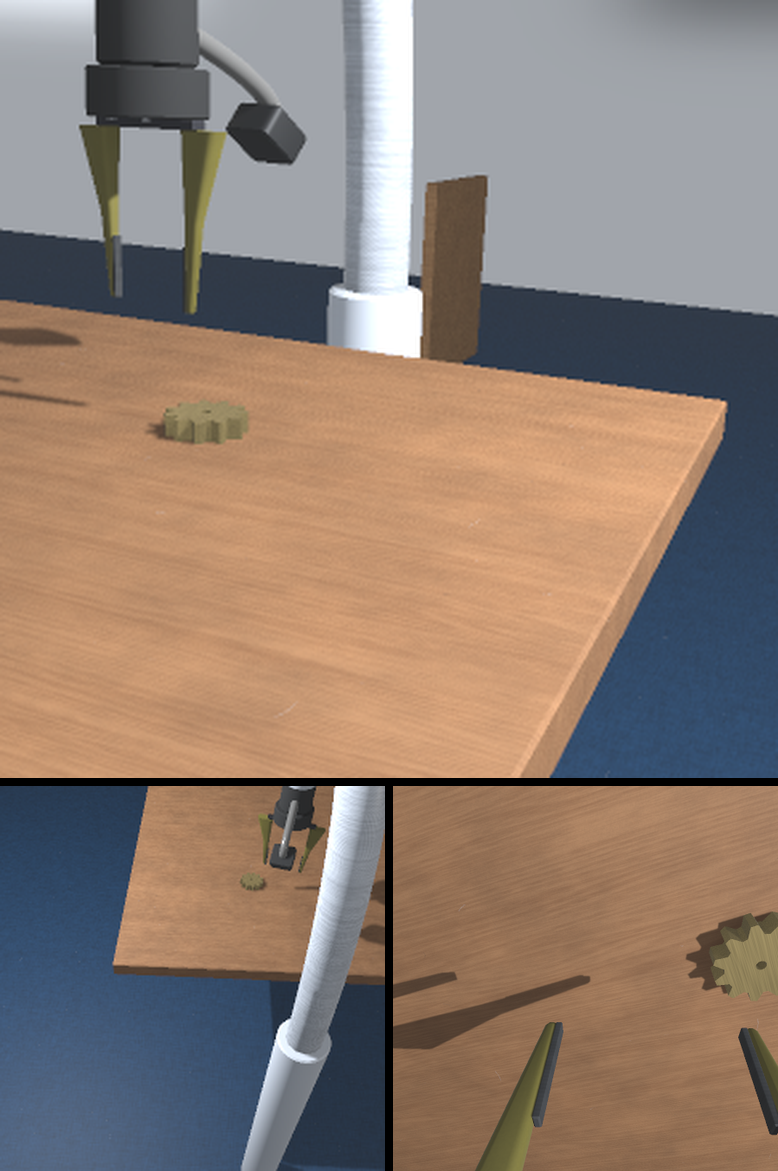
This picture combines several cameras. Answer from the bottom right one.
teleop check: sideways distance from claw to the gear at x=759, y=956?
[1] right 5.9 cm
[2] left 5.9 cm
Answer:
1
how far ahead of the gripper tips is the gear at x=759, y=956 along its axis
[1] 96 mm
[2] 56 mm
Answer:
2
